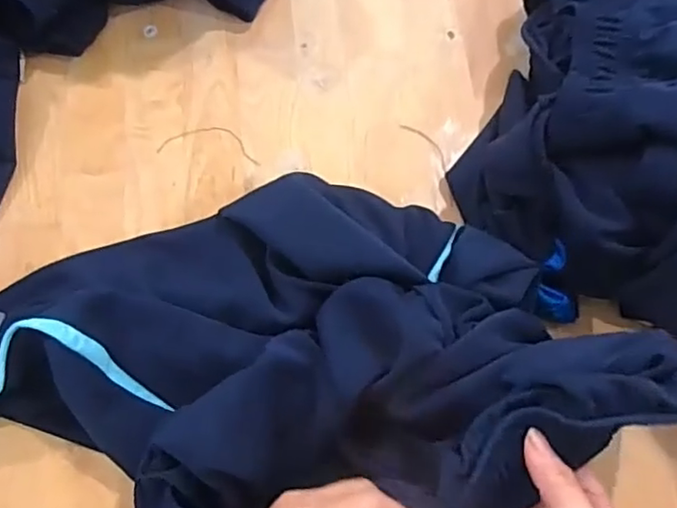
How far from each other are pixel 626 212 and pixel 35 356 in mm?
380

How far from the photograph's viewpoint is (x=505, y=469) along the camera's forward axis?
1.159 ft

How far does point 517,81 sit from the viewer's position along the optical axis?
1.624 feet

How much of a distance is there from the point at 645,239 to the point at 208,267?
278mm

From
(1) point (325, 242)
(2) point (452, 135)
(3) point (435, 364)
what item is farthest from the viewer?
(2) point (452, 135)

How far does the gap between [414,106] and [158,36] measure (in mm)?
231

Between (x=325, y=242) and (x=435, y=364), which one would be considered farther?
(x=325, y=242)

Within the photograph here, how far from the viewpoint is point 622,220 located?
40.0 cm

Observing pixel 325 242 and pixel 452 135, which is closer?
pixel 325 242

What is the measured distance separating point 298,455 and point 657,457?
242 millimetres

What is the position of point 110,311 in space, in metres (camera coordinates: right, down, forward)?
(-0.151, 0.038, 0.386)

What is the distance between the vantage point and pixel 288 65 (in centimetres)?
52.3

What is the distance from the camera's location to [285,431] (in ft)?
1.226

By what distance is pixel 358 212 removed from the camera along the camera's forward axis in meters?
0.446

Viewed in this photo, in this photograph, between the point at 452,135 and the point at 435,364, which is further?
the point at 452,135

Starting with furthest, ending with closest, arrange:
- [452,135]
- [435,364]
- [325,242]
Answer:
[452,135] → [325,242] → [435,364]

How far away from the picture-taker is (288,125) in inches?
19.81

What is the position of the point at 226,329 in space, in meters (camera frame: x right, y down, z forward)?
(-0.076, 0.050, 0.402)

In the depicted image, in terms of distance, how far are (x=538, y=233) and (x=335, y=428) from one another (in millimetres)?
189

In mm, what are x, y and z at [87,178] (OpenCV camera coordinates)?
(-205, -62, 474)

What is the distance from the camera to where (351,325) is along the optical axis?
1.292 feet

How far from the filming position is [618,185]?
1.301ft

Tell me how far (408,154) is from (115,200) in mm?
238
